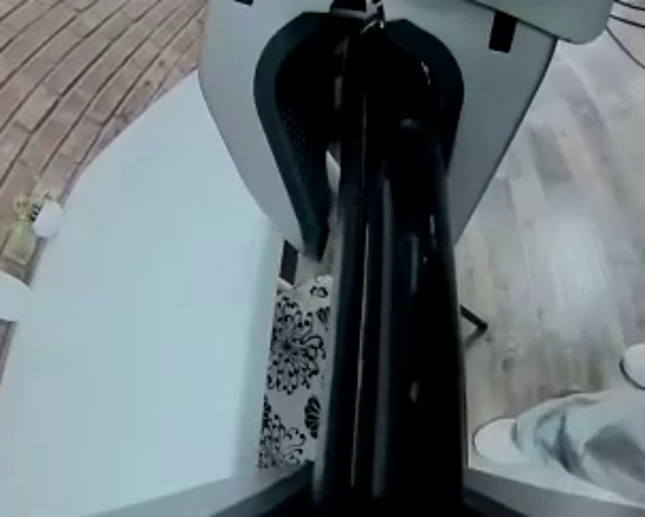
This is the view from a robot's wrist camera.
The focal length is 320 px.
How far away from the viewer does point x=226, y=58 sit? 9.8 cm
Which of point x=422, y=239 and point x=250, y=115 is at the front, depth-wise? point x=422, y=239
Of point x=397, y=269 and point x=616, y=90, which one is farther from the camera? point x=616, y=90
